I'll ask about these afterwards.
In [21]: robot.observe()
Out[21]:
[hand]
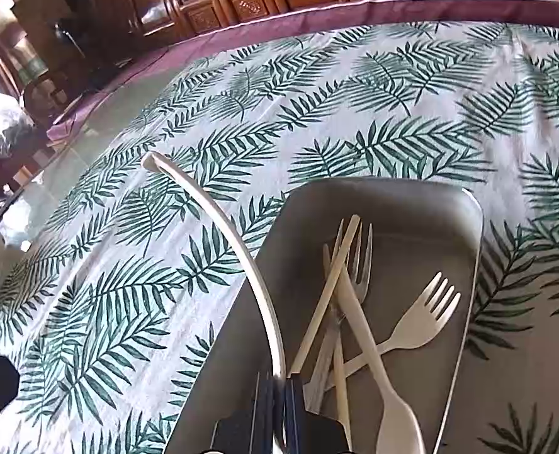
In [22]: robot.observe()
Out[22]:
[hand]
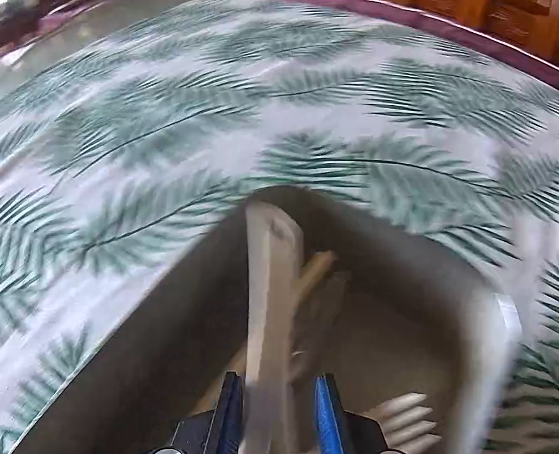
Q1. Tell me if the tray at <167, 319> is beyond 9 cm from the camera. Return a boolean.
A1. true

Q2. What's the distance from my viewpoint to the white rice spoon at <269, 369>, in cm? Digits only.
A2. 11.8

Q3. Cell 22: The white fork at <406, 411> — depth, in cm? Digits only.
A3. 13.0

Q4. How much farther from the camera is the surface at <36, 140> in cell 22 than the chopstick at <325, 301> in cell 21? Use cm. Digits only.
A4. 8.8

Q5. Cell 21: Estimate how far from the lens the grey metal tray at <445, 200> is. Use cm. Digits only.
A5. 21.4

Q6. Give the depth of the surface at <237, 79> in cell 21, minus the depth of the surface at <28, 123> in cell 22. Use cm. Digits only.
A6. 24.8

